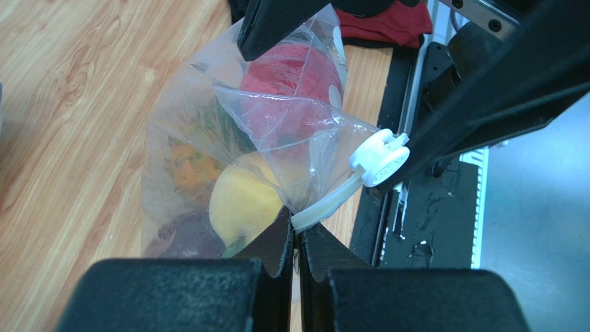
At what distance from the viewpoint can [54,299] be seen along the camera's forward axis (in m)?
0.284

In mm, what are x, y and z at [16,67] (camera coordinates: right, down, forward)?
(-322, -115, 338)

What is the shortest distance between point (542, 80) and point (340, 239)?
0.293 metres

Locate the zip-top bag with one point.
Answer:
(187, 117)

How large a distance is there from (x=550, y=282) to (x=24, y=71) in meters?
0.690

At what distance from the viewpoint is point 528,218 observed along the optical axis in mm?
404

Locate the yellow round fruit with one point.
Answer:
[242,201]

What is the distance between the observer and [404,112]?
0.419 meters

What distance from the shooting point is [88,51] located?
359 mm

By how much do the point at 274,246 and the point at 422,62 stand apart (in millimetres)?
444

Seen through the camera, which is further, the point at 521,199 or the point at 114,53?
the point at 521,199

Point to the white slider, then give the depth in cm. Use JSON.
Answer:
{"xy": [380, 157], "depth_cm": 9.8}

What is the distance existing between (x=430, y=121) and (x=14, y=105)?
0.427m

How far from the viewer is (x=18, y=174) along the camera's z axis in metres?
0.308

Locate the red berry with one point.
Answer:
(291,76)

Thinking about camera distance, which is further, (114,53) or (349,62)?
(349,62)

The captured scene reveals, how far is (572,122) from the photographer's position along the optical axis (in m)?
0.469

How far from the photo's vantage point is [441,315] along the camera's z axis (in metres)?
0.030

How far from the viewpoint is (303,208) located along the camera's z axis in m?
0.124

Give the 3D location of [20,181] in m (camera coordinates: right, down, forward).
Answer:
(-0.289, 0.013, 0.306)

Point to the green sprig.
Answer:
(223, 128)

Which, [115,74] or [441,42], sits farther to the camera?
[441,42]
